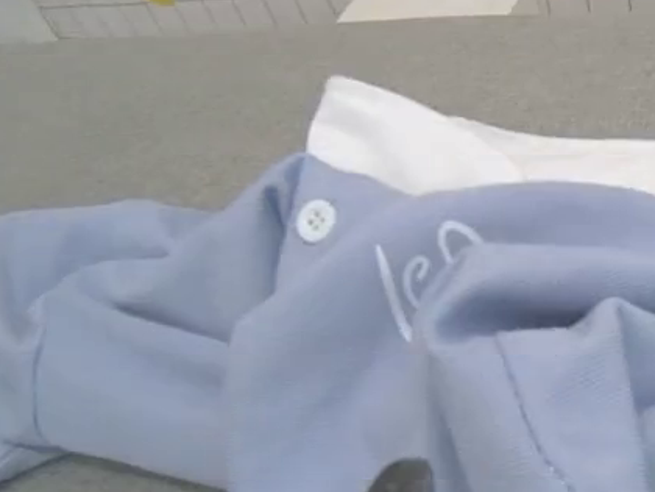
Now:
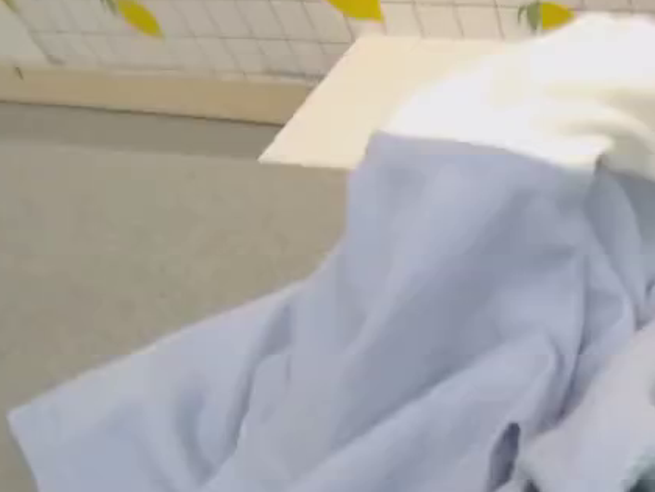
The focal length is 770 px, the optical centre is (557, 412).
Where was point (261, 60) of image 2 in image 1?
[268, 17]
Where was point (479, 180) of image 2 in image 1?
out of view
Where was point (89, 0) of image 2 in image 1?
out of view
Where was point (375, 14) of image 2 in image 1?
out of view
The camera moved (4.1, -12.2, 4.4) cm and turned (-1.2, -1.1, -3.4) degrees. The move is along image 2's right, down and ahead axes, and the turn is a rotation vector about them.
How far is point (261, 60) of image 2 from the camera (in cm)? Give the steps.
Same point in image 1: (268, 17)
Lens distortion: small
Without the rotation = (268, 17) rotated by (1.2, 1.1, 3.4) degrees = (306, -17)
Disparity in y = -17 - 60 = -77 px
Pixels from centre = -17 - 412 = -429 px
Depth = (focal length * move down - pixels from centre * move ahead) / disparity = (770 * (-12.2) - (-429) * 4.4) / (-77) = (-9394 - (-1887.6)) / (-77) = -7506.4 / (-77) = 97.5 cm
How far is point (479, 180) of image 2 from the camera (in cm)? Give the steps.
Same point in image 1: out of view, so can't triangulate
Depth by eye ≈ 17.7 cm
